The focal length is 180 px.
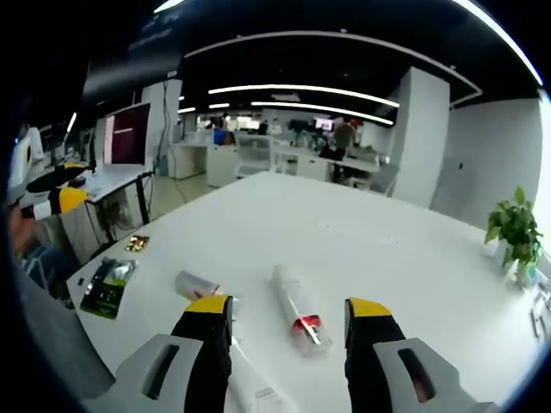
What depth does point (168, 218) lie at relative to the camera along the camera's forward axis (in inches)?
18.94

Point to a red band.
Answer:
[307,322]

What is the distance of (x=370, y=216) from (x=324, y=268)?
1.365ft

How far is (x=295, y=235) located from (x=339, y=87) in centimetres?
464.6

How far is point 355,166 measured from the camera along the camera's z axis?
7.625ft

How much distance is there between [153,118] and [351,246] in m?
4.438

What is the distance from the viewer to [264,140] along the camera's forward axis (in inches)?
73.04

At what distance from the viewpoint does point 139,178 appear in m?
0.446

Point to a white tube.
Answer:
(250, 387)

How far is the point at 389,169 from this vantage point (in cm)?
185.1

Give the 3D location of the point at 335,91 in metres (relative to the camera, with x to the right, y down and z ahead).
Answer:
(1.211, -3.071, 3.672)

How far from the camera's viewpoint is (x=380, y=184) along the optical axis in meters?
1.906

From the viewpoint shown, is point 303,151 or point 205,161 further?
point 205,161

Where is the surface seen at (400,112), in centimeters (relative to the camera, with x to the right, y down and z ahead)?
(200.0, -180.3, 236.4)

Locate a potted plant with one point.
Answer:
(516, 231)

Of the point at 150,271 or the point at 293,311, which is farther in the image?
the point at 150,271

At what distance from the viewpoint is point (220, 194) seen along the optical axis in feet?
2.326

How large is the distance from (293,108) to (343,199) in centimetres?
438.2

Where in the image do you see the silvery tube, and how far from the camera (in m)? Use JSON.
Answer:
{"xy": [196, 284], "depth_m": 0.253}

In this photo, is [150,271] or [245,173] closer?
[150,271]

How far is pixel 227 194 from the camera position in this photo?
2.310 ft
